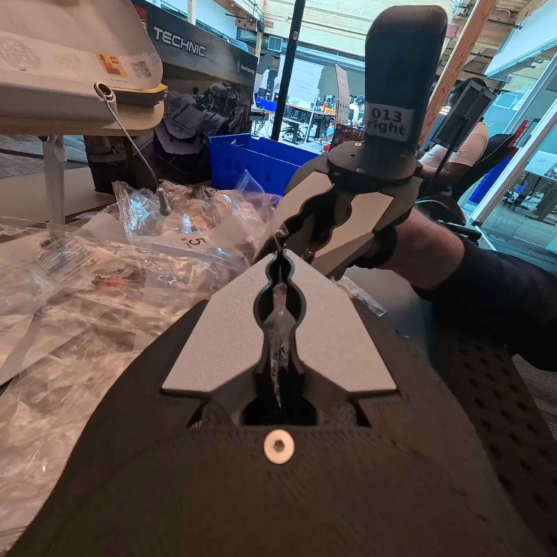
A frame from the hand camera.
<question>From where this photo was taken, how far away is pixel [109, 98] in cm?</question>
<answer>~17.6 centimetres</answer>
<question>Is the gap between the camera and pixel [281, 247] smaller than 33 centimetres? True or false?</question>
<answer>True</answer>
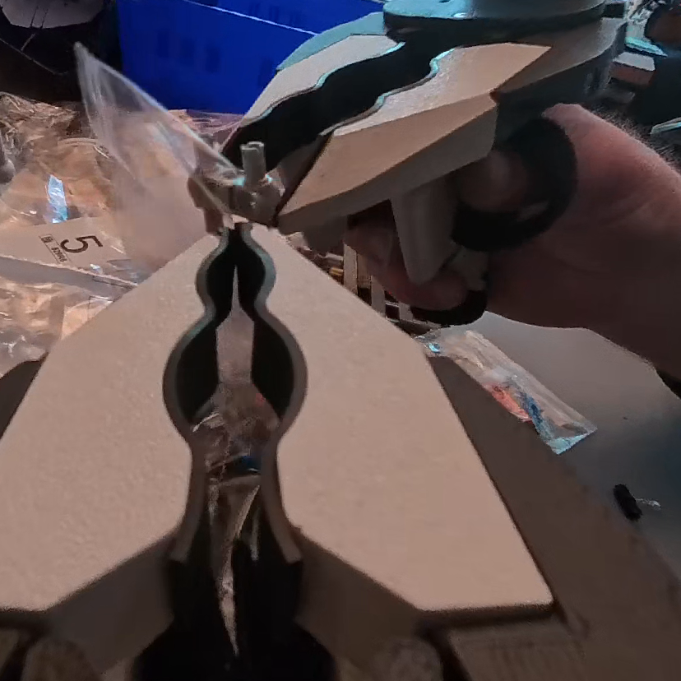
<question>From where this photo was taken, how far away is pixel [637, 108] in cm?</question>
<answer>~165.7 centimetres</answer>
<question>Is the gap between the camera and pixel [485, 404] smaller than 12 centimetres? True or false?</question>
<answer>True</answer>
